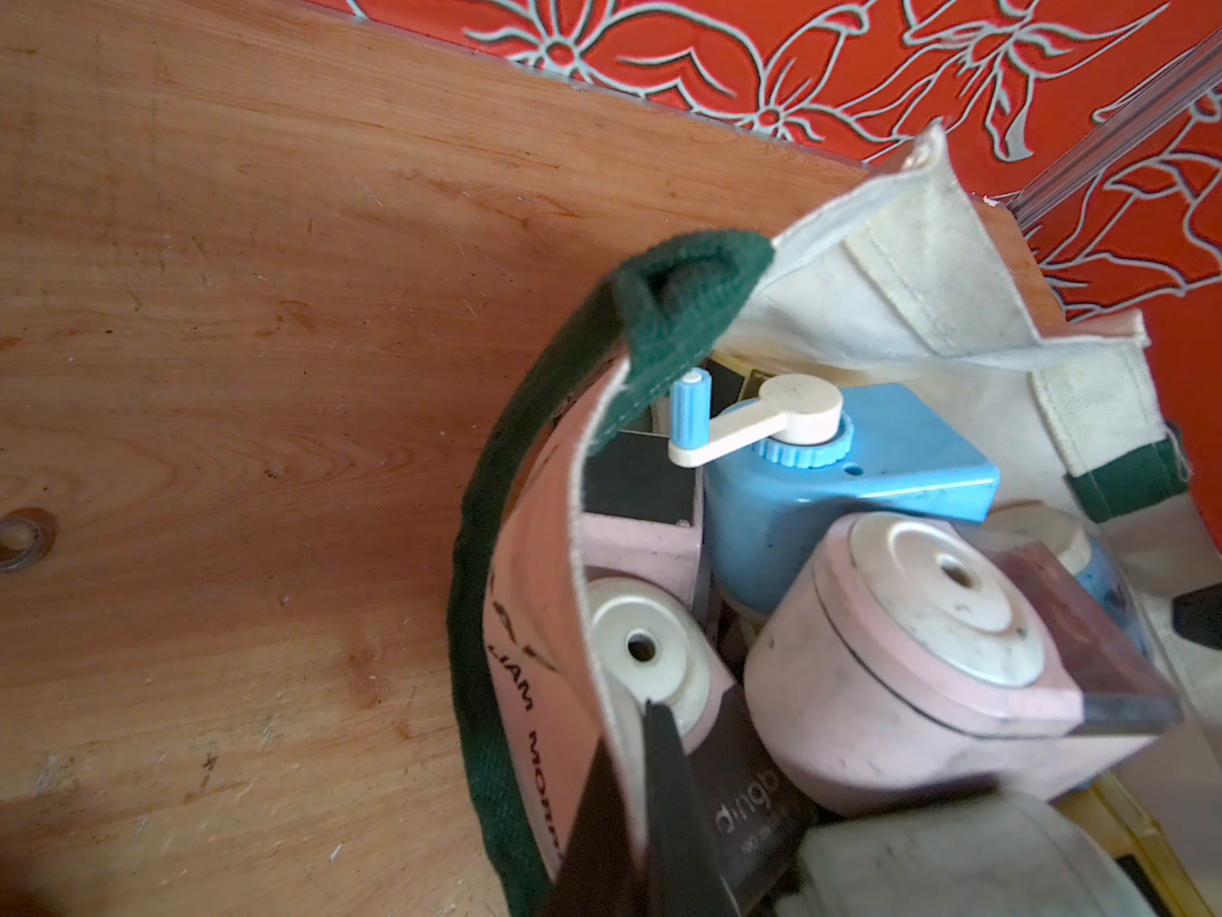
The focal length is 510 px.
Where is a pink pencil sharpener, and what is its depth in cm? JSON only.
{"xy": [939, 670], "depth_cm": 11.6}
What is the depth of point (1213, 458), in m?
0.582
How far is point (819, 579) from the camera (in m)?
0.137
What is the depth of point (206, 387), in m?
0.252
